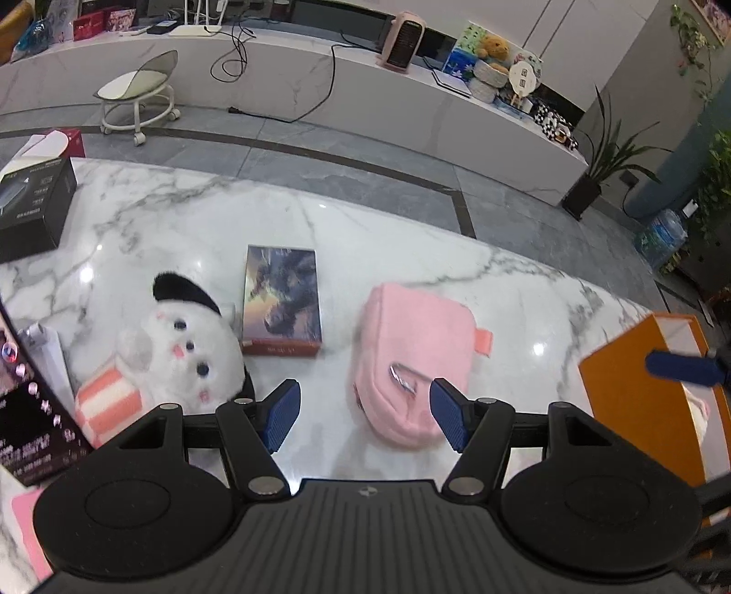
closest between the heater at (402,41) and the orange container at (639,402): the orange container
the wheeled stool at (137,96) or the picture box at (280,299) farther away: the wheeled stool
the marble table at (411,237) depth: 0.368 m
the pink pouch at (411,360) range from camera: 0.232 m
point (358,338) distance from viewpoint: 0.279 m
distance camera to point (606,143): 1.263 m
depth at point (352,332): 0.281 m
